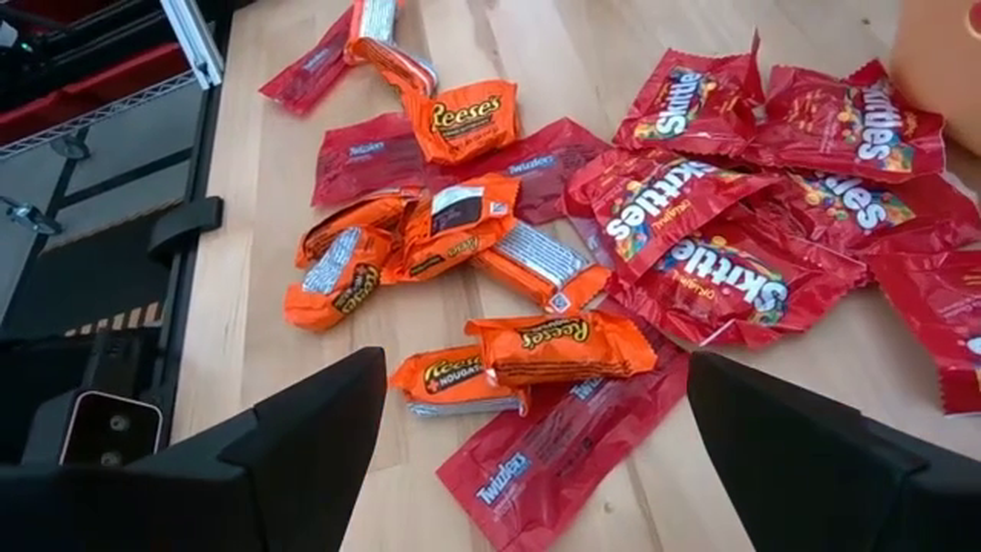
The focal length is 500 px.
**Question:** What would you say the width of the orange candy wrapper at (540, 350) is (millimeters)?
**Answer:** I'd say 26 millimeters.

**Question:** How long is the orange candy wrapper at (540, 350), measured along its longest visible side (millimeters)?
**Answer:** Somewhere around 71 millimeters.

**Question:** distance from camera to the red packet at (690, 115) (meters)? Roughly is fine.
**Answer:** Looks like 0.25 meters.

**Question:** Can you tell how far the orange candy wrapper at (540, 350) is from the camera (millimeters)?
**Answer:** About 198 millimeters.

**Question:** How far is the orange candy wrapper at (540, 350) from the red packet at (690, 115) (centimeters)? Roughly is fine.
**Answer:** 14 centimeters

